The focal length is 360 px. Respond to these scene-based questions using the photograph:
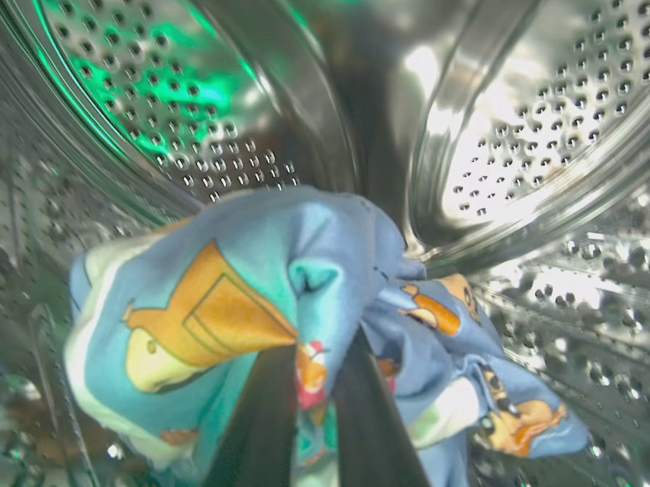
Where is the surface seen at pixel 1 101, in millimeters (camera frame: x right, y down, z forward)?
(-207, -91, 214)

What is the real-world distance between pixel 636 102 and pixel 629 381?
19.2 centimetres

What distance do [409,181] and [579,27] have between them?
0.152 metres

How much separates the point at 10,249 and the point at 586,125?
0.397 m

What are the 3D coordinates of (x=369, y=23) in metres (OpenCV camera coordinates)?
(0.029, -0.141, 0.219)

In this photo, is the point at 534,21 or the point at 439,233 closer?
the point at 534,21

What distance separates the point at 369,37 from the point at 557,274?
0.234m

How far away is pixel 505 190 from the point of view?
0.306 m

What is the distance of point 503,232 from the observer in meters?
0.323

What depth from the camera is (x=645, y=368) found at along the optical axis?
211 mm

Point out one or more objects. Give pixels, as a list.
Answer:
- clothes (224,281)

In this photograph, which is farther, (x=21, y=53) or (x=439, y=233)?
(x=439, y=233)

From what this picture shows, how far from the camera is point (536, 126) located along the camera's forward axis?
10.59 inches

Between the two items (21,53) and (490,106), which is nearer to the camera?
(21,53)

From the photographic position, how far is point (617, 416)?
208 millimetres

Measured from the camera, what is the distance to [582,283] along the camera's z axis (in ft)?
0.875

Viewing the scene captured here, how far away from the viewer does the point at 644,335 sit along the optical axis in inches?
8.64

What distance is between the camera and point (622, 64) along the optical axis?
23.1cm
